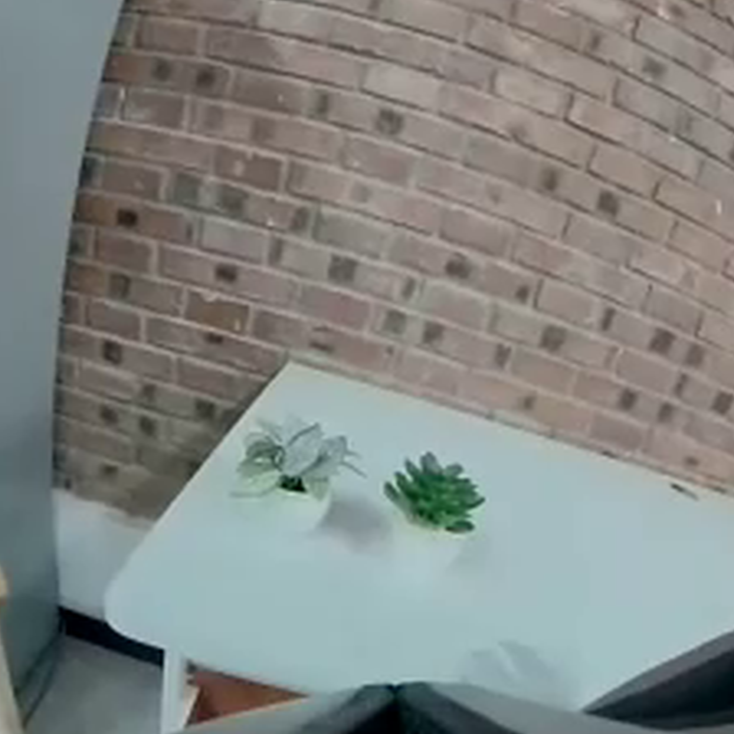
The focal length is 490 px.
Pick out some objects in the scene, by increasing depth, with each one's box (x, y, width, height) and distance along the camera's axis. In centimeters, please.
- green potted plant: [236, 419, 121, 115], 34.5 cm
- green potted plant: [383, 452, 102, 115], 34.9 cm

